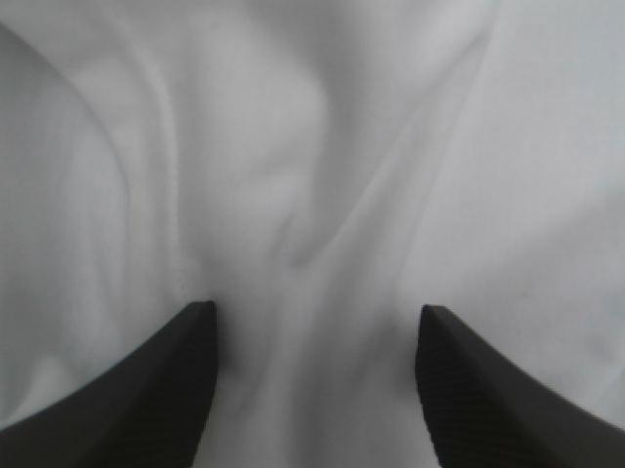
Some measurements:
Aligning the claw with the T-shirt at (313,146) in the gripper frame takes 1 millimeter left and 46 millimeters up.
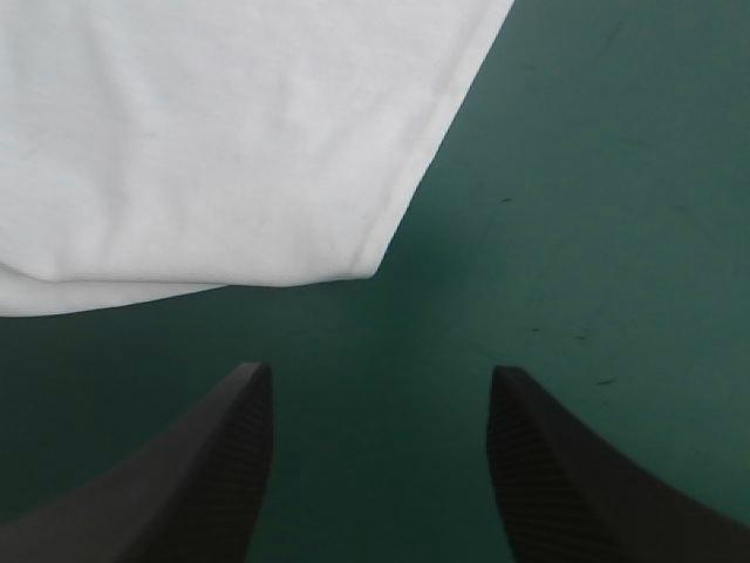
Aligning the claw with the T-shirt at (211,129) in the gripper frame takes 69 millimeters left and 36 millimeters up.
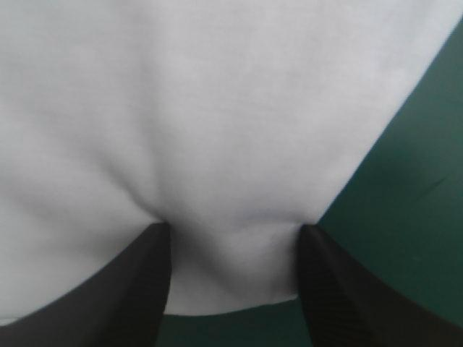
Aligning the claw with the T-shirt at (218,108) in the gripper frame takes 5 millimeters left and 51 millimeters up.
